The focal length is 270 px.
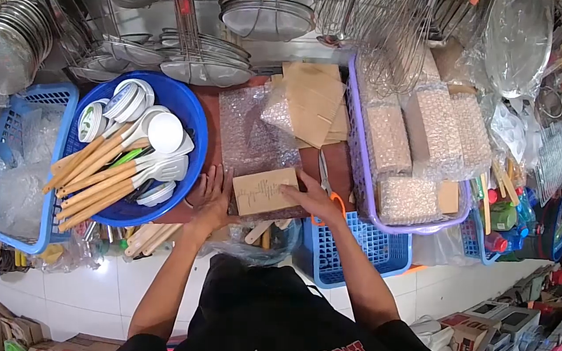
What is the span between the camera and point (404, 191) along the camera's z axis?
1.664ft

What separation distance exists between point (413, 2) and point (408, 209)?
42.2 cm

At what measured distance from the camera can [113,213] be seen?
0.477 m

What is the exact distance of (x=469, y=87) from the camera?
1.492 ft

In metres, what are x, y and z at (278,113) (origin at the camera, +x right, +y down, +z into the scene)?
(-0.004, -0.142, 0.618)

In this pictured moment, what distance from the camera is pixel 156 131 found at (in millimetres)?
541

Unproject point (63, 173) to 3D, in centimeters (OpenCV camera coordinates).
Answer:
(-42.6, 0.7, 41.1)

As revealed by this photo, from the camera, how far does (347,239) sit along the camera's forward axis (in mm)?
494

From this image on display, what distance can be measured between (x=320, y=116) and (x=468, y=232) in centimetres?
80.6

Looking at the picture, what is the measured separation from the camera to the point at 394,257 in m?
1.030

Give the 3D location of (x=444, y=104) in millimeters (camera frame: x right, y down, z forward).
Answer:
(331, -129, 455)

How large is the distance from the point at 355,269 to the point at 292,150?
31.4 cm

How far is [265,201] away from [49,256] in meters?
0.920

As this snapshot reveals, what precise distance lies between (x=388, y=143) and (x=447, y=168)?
135 millimetres

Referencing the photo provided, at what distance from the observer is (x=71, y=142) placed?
481mm

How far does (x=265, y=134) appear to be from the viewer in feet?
2.154

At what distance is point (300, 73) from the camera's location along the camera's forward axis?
2.258 feet
